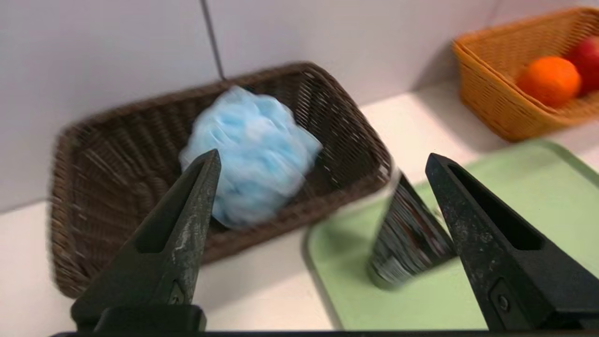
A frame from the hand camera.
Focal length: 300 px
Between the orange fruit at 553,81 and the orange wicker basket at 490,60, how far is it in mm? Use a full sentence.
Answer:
Measured in 3D, the distance from the orange wicker basket at 490,60 to the orange fruit at 553,81 is 111 mm.
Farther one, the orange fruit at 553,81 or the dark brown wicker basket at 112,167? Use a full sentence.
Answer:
Ranking the orange fruit at 553,81 and the dark brown wicker basket at 112,167 by depth, the farther comes out as the orange fruit.
